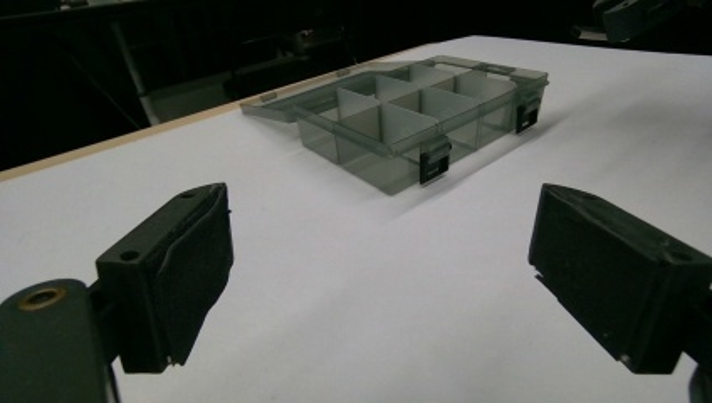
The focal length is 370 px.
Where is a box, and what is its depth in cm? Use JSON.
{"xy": [393, 120], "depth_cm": 29.0}
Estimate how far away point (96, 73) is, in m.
1.397
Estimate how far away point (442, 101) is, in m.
0.312
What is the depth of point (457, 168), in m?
0.285
